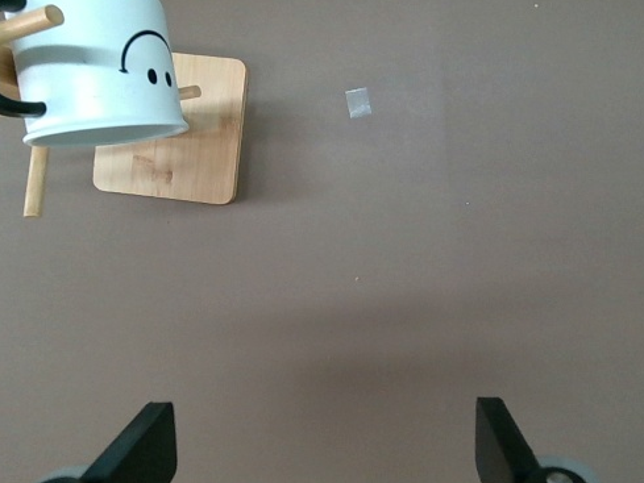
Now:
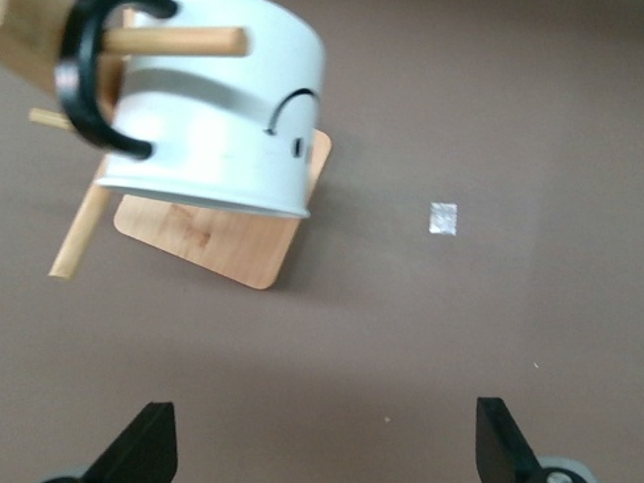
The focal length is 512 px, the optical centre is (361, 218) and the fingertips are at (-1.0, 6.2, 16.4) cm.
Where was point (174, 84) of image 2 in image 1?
[43, 57]
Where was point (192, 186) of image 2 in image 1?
[81, 123]
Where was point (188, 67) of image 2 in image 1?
[45, 41]
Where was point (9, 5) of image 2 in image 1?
out of view
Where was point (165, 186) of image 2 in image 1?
[63, 128]
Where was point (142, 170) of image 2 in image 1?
[45, 122]
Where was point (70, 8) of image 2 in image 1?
out of view
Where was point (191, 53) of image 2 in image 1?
[31, 32]
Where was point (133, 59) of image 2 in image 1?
[13, 46]
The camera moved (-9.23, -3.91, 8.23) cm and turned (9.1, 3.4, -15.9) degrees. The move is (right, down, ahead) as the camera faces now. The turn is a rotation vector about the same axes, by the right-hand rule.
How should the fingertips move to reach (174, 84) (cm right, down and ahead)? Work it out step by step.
Same point in image 1: (43, 57)
Lens distortion: small
Without the rotation = (43, 57) rotated by (-9.1, -3.4, 15.9) degrees = (62, 55)
Disparity in x = 62 - 174 = -112 px
Pixels from centre = 62 - 361 = -299 px
Depth = (focal length × move right - pixels from centre × move ahead) / disparity = (512 × (-9.23) - (-299) × 8.23) / (-112) = (-4725.76 - (-2460.77)) / (-112) = -2264.99 / (-112) = 20.2 cm
Right of the camera = (x - centre x) × depth / focal length = (174 - 361) × 20.2 / 512 = -7.4 cm
Down from the camera = (y - centre y) × depth / focal length = (84 - 218) × 20.2 / 512 = -5.3 cm
Offset = (right, down, depth) - fingertips = (-7.4, -5.3, 20.2) - (-1.0, 6.2, 16.4) = (-6.4, -11.5, 3.8) cm
Between the fingers? no
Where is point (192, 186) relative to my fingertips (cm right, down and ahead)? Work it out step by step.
Same point in image 1: (81, 123)
Lens distortion: small
Without the rotation = (81, 123) rotated by (-9.1, -3.4, 15.9) degrees = (76, 126)
Disparity in x = 76 - 192 = -116 px
Pixels from centre = 76 - 361 = -285 px
Depth = (focal length × move right - pixels from centre × move ahead) / disparity = (512 × (-9.23) - (-285) × 8.23) / (-116) = (-4725.76 - (-2345.55)) / (-116) = -2380.21 / (-116) = 20.5 cm
Right of the camera = (x - centre x) × depth / focal length = (192 - 361) × 20.5 / 512 = -6.8 cm
Down from the camera = (y - centre y) × depth / focal length = (186 - 218) × 20.5 / 512 = -1.3 cm
Offset = (right, down, depth) - fingertips = (-6.8, -1.3, 20.5) - (-1.0, 6.2, 16.4) = (-5.8, -7.5, 4.1) cm
Between the fingers? no
